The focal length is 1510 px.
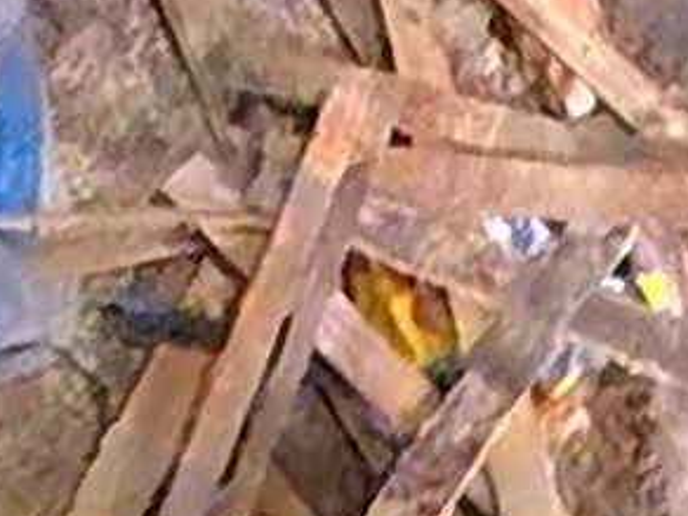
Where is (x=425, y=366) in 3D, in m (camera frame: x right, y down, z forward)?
(0.039, 0.052, 0.727)

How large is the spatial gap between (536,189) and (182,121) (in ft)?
0.621

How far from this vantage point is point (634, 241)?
2.446 ft

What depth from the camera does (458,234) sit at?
2.462 feet

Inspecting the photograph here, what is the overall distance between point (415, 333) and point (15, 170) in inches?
8.63

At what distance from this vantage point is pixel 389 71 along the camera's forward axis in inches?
31.24

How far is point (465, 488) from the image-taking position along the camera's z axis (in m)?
0.696

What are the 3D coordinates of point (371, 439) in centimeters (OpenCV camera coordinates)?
(1.3, 8.4, 71.3)

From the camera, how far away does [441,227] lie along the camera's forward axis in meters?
0.751

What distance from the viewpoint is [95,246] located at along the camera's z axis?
0.796m

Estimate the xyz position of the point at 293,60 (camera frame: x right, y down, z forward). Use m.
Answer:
(-0.025, -0.104, 0.812)

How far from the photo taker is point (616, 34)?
81.0cm

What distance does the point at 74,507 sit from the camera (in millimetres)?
738

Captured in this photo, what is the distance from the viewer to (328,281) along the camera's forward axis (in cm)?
74.2
